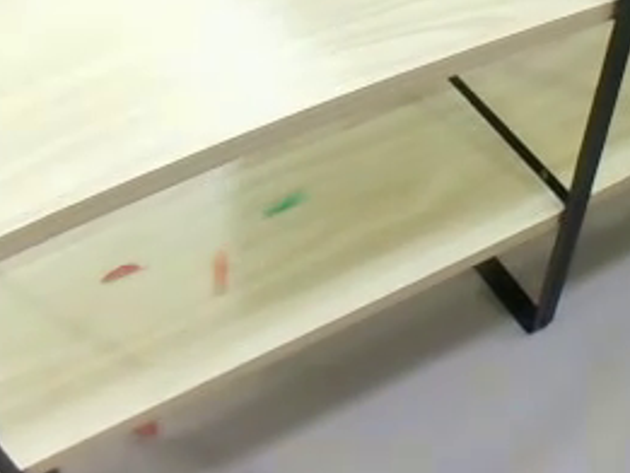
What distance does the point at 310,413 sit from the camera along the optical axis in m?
0.675

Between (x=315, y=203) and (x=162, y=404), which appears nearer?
(x=162, y=404)

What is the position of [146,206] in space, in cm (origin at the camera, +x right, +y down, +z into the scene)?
(-11.8, -2.2, 60.3)

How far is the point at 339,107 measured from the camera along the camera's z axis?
0.407m

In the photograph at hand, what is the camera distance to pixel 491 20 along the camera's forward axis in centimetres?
43.2

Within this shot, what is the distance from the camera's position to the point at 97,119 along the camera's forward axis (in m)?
0.399

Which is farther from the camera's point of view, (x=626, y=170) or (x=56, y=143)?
(x=626, y=170)

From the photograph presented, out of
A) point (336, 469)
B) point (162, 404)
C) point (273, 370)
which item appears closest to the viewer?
point (162, 404)

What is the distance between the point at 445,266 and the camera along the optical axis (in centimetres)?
56.2

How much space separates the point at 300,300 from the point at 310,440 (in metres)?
0.162

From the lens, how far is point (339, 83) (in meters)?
0.406

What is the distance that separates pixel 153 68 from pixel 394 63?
0.383ft

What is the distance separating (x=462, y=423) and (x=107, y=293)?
291mm

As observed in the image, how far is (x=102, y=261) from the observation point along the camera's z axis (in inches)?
22.60

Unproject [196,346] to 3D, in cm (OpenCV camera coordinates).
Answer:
(-7.3, 6.7, 53.1)

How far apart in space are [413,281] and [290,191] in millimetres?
111

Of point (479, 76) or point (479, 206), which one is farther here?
point (479, 76)

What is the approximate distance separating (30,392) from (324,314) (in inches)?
7.47

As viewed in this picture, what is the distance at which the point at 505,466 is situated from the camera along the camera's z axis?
2.095 ft

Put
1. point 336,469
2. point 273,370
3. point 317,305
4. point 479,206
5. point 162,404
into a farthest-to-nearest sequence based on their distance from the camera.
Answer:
point 273,370, point 336,469, point 479,206, point 317,305, point 162,404

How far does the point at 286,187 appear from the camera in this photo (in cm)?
60.7

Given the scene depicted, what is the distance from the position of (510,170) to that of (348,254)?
0.137 meters

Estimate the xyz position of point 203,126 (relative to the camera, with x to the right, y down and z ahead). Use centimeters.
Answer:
(-5.1, -5.0, 39.3)
